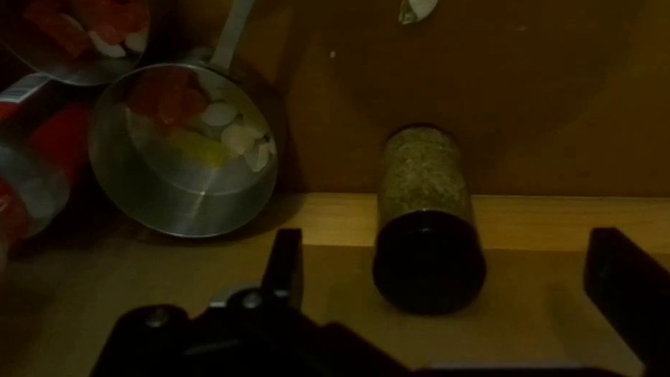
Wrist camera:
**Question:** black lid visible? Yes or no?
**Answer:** Yes

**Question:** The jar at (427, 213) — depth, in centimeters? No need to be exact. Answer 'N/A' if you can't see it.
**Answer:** The depth is 22 centimeters.

